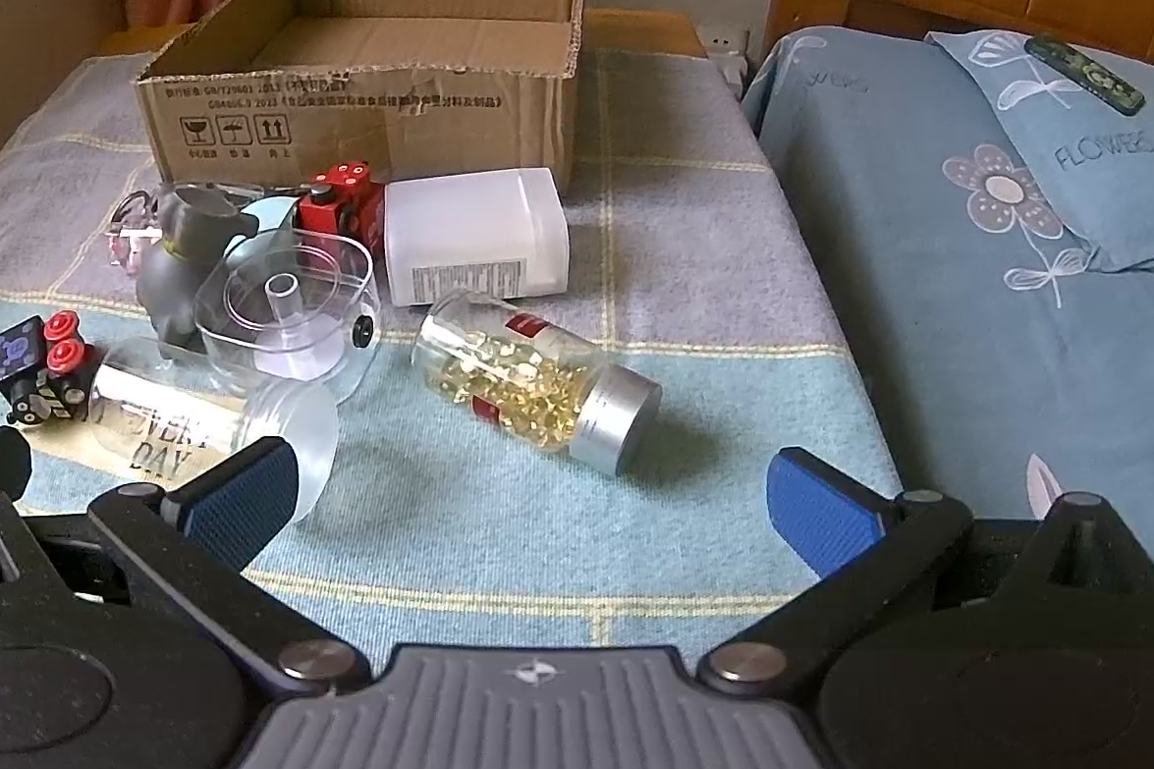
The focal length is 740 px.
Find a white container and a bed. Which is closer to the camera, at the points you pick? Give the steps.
White container: at (474, 236), depth: about 32.7 cm
Bed: at (1052, 351), depth: about 46.7 cm
Compare the depths: 32.7 < 46.7
Closer to the camera: white container
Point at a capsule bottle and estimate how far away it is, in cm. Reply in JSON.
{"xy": [536, 385], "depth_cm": 26.9}
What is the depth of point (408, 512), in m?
0.265
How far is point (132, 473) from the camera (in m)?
0.266
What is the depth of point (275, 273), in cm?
30.8
